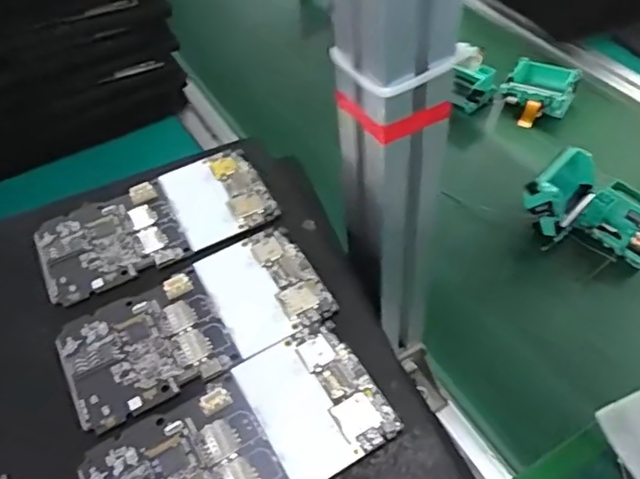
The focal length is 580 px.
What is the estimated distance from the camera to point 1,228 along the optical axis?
1.119 feet

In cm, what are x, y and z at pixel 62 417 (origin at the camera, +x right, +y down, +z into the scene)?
(-11.7, 8.1, 26.4)

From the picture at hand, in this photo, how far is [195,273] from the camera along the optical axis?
314mm

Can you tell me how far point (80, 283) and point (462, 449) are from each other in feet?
0.976

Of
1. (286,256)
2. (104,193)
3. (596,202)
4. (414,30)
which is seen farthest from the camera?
(596,202)

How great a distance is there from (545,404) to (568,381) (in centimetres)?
2.9

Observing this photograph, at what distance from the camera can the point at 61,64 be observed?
0.584 m

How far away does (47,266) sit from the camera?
1.041ft

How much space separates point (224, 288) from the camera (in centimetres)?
30.5

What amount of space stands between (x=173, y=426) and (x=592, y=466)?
0.295m

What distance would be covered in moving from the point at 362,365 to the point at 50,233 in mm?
194

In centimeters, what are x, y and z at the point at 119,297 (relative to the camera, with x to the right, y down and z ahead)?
(-10.6, 3.1, 30.8)

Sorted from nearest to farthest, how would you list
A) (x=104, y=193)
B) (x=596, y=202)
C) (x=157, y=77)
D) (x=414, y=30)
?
(x=414, y=30), (x=104, y=193), (x=596, y=202), (x=157, y=77)

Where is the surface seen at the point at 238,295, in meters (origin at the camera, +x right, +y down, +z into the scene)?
(-0.042, 0.029, 0.300)

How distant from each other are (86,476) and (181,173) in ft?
0.590

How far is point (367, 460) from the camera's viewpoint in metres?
0.252

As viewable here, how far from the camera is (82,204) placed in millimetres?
349

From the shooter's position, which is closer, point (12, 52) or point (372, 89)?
point (372, 89)

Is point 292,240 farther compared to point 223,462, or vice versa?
point 292,240

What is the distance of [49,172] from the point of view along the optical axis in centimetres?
64.8

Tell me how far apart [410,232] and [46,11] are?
1.437 feet

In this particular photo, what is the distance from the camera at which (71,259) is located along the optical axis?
1.050 feet

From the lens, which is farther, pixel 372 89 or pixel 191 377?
pixel 191 377
